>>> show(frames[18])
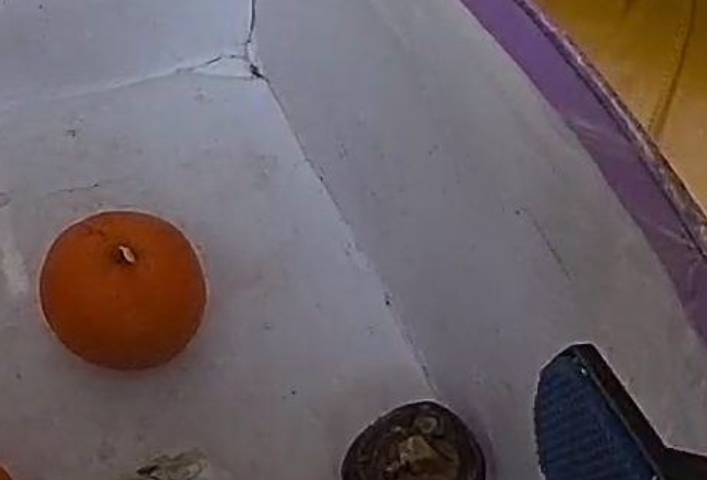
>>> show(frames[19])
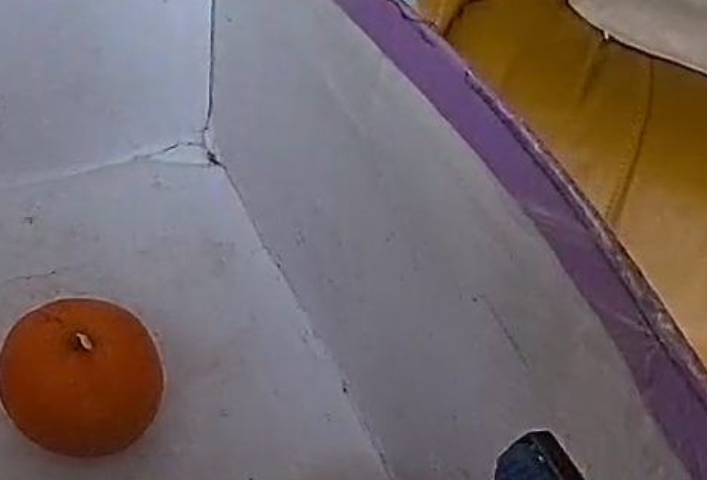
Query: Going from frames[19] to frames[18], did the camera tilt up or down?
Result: Down
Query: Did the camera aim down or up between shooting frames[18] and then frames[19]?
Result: Up
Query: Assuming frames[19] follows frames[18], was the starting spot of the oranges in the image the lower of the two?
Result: No
